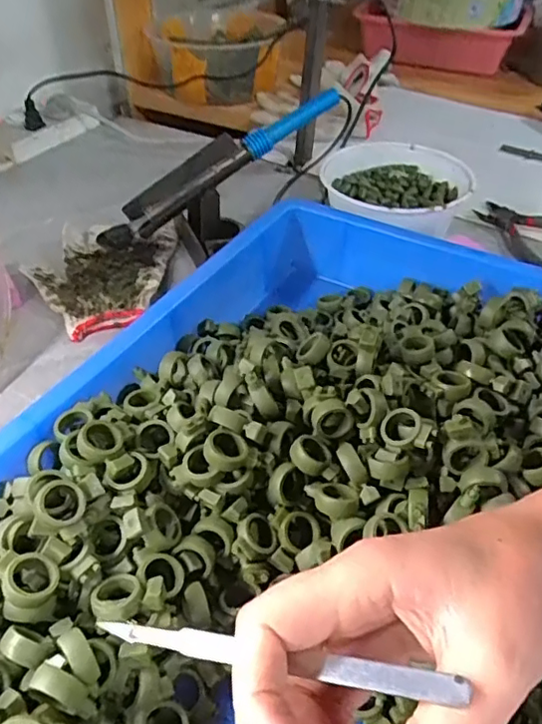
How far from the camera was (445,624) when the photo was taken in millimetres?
190

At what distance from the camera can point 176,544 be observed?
0.339 m

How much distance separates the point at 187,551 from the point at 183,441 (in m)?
0.066

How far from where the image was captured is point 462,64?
45.43 inches

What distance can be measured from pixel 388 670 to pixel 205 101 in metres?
0.984

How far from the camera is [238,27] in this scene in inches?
42.67

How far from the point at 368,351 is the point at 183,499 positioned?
159 millimetres

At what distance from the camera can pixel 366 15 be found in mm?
1172

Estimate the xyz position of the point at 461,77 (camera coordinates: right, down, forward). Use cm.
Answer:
(38.1, -56.8, 115.6)

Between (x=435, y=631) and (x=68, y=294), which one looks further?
(x=68, y=294)

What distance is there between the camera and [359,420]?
0.382 metres

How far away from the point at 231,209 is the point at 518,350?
51.5 centimetres

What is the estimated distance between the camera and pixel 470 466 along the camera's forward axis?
35.3 centimetres

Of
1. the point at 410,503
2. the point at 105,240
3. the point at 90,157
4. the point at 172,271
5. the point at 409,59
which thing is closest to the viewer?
the point at 410,503

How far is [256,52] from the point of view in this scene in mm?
924

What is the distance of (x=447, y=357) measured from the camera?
1.432 feet

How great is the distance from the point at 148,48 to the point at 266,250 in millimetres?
625

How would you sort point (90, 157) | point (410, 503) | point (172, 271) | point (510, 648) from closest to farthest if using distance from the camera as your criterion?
point (510, 648), point (410, 503), point (172, 271), point (90, 157)

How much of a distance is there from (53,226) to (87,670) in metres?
0.599

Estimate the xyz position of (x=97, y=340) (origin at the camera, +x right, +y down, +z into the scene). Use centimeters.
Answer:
(-16.6, -2.0, 55.2)

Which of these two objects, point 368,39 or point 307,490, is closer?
point 307,490

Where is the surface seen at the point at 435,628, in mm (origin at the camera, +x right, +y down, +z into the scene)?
(55, 88, 192)

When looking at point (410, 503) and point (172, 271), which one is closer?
point (410, 503)
